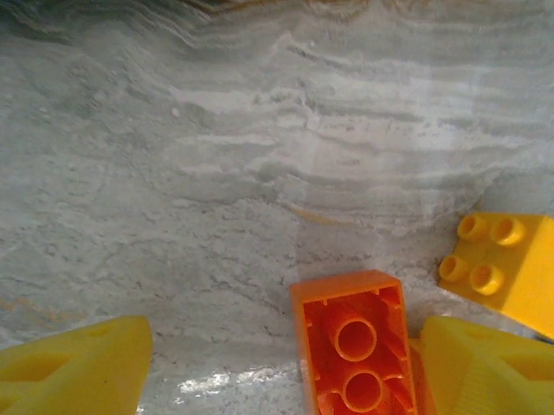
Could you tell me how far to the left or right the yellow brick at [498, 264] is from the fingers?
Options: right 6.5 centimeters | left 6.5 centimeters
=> right 6.5 centimeters
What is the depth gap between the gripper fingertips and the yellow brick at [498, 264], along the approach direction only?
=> 1.8 centimeters
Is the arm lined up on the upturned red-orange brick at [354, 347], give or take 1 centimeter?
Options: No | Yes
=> No
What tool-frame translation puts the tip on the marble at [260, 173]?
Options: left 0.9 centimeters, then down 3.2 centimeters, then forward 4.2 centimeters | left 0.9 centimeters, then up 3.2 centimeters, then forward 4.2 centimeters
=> left 0.9 centimeters, then up 3.2 centimeters, then forward 4.2 centimeters
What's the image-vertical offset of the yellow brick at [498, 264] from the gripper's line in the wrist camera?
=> Up 1.1 centimeters
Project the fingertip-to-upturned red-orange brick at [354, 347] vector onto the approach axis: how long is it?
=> 0.6 centimeters
